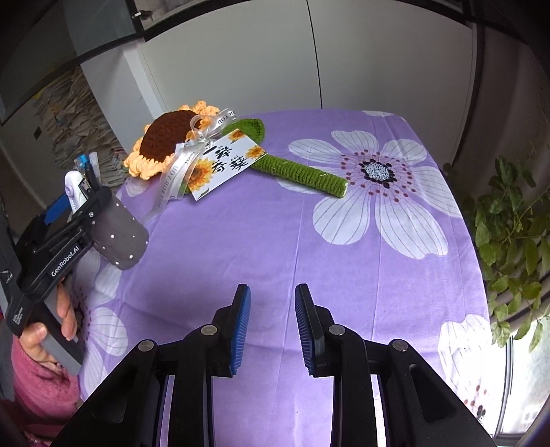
Operator: I want to know how far the point at (124,162) is from the point at (115,301).
[A] 13 cm
[B] 123 cm
[C] 28 cm
[D] 58 cm
Robot: C
Operator: Can you tell how far the point at (242,295) is from the camera?
[A] 5 cm
[B] 2 cm
[C] 11 cm
[D] 1 cm
Robot: C
Operator: Does the gap between the lens and the point at (394,204) exceed 40 cm?
[A] Yes
[B] No
Robot: B
